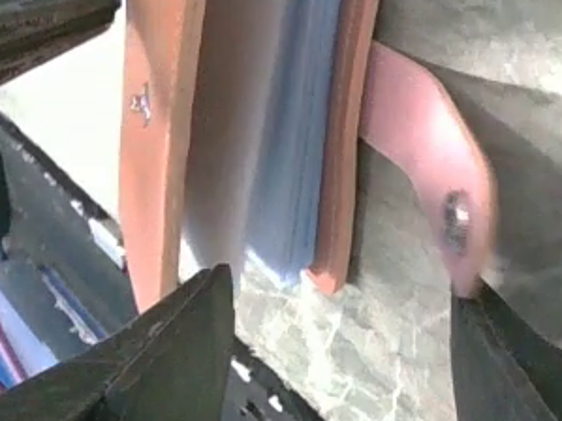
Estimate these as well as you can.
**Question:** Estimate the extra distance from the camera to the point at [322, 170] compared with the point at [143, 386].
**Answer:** approximately 77 mm

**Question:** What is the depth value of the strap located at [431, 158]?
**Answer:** approximately 144 mm

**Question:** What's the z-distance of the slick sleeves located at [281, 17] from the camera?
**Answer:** approximately 152 mm

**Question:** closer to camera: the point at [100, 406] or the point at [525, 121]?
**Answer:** the point at [100, 406]

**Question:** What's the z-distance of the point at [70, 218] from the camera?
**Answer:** approximately 354 mm

